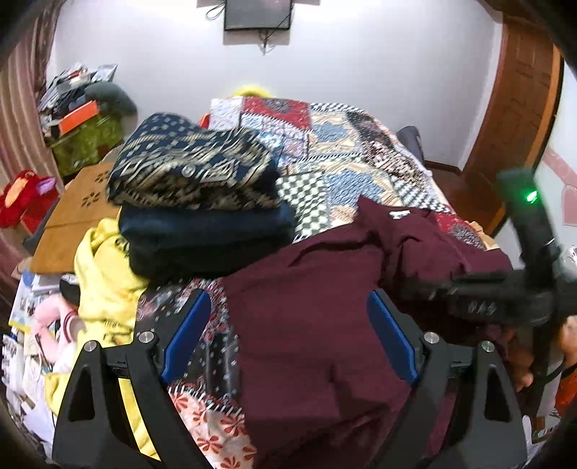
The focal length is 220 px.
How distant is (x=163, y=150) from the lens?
0.207 metres

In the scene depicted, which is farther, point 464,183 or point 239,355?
point 464,183

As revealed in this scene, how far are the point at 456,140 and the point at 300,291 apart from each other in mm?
2298

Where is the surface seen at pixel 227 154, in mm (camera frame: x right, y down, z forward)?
(-70, -88, 233)

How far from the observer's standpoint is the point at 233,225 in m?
0.264

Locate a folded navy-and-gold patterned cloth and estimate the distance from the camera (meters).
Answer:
(190, 166), 0.200 meters

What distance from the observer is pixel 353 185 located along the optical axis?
1.434 feet

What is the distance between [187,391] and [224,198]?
0.776 feet

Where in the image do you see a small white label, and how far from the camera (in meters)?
[398,213], 0.379 meters

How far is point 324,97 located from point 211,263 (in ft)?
4.753

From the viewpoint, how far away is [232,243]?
289 millimetres

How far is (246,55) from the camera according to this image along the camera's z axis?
1036 millimetres

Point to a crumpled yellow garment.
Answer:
[108,288]

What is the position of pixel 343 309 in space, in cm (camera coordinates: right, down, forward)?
(6.3, 8.9, 24.0)

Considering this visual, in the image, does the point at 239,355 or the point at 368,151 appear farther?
the point at 368,151

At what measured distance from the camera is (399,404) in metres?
0.133

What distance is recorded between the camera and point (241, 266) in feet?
0.997

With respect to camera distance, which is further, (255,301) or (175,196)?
(255,301)

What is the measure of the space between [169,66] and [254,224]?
1.479 m

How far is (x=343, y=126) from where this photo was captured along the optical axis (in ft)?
2.240

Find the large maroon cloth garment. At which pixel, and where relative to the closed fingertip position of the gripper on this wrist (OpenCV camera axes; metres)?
[317, 295], offset (0.036, 0.042, 0.133)
